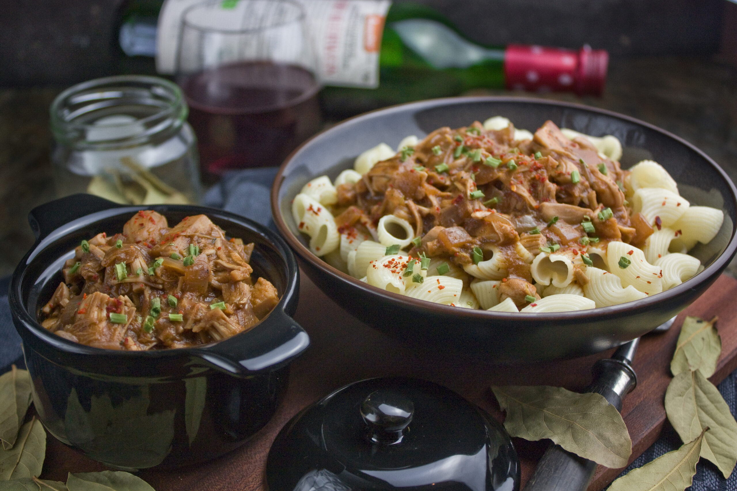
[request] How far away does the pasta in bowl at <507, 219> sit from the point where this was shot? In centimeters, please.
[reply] 40.1 centimeters
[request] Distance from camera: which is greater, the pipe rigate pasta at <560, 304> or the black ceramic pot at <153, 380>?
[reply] The pipe rigate pasta
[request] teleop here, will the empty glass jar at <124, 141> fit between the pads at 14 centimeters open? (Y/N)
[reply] Y
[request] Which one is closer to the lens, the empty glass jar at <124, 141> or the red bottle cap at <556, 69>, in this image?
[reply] The empty glass jar
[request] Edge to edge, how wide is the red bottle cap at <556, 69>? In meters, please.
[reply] 0.028 meters
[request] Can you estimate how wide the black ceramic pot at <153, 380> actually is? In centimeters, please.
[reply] 9.8 centimeters
